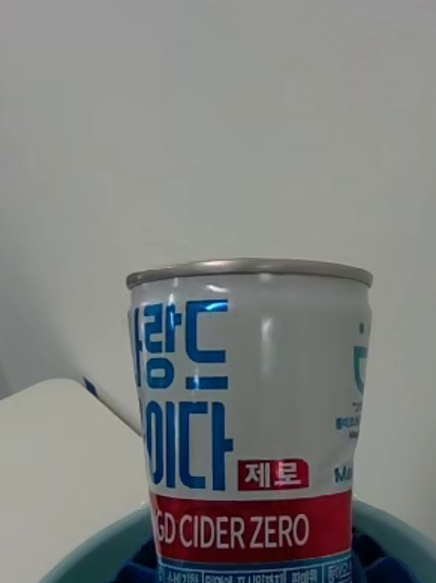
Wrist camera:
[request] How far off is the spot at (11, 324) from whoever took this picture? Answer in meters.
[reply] 0.924 meters.
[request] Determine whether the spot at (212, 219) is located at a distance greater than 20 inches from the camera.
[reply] No.
